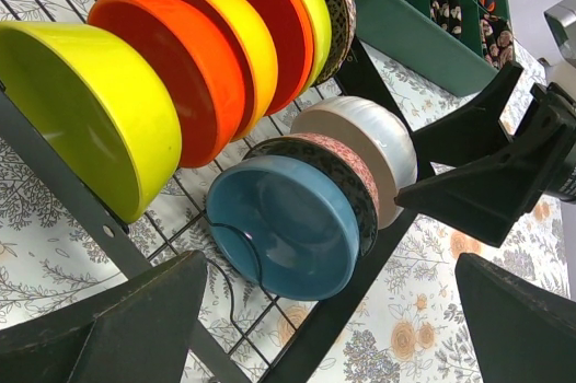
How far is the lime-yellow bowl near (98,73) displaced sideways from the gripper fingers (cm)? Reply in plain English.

The arm's lateral step to align the jaws with the lime-yellow bowl near (98,73) is 11 cm left.

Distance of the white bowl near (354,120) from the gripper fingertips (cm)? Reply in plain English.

The distance separating the white bowl near (354,120) from the fingertips is 18 cm.

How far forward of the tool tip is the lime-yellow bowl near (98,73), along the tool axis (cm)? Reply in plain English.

In the gripper's forward direction, the gap from the tips to the lime-yellow bowl near (98,73) measures 9 cm.

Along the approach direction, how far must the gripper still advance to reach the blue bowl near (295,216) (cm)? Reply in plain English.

Projected onto the approach axis, the distance from the fingertips to the blue bowl near (295,216) comes to 12 cm.

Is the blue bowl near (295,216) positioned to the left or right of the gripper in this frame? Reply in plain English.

From the hand's current position, the blue bowl near (295,216) is to the left.

